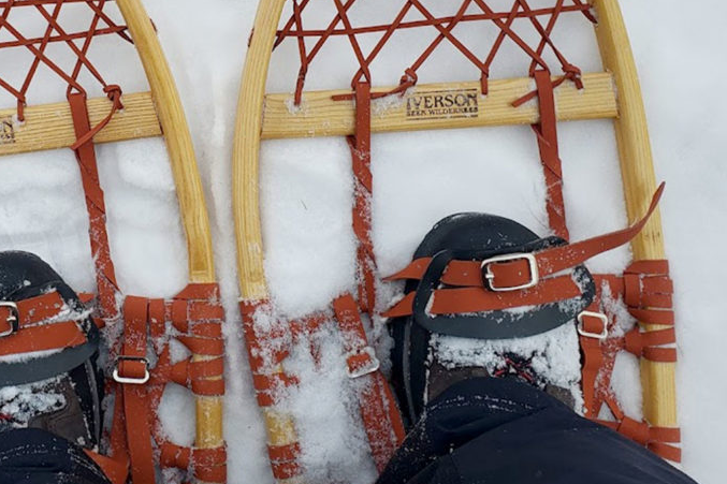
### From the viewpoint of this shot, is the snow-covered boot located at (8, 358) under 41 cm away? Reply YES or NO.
NO

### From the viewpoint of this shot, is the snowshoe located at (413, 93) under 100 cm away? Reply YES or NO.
YES

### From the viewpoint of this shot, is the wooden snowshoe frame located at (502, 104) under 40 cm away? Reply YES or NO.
NO

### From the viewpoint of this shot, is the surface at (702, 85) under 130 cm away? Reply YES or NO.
YES

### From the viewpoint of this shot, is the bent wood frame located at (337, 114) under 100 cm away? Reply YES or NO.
YES

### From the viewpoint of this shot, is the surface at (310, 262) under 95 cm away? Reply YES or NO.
YES

